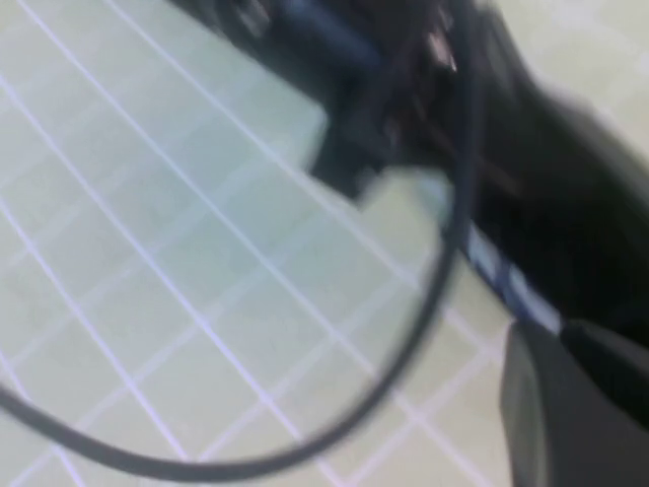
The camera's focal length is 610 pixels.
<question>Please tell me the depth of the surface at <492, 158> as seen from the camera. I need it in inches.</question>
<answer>8.7</answer>
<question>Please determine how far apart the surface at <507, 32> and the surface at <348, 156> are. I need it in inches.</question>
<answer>7.9</answer>
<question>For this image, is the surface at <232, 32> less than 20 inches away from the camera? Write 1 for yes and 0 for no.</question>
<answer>1</answer>
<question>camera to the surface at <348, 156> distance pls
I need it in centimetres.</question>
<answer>18.6</answer>
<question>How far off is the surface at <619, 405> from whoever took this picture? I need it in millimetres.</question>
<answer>86</answer>
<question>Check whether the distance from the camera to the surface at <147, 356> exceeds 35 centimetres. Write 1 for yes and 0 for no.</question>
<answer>0</answer>
